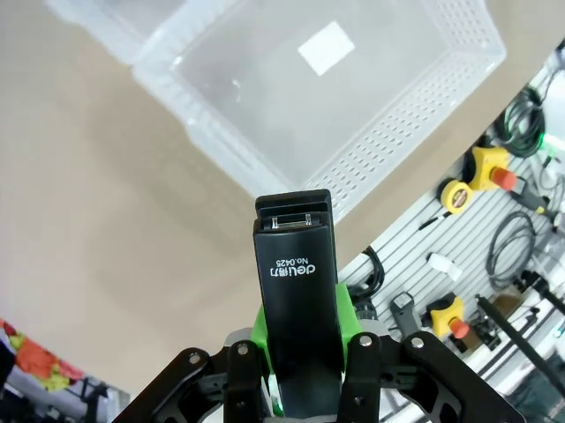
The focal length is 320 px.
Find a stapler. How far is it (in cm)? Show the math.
Position in the image: (296, 308)
Edges: (263, 307), (336, 301)
Size in the image = √((336 - 263)² + (307 - 301)²) = 73 px
Real size ≈ 2.7 cm
Depth = focal length × real size / size in the image = 320 × 2.7 / 73 = 11.8 cm
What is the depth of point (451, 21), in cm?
27.5
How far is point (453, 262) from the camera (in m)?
0.613
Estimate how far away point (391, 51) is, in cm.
30.0
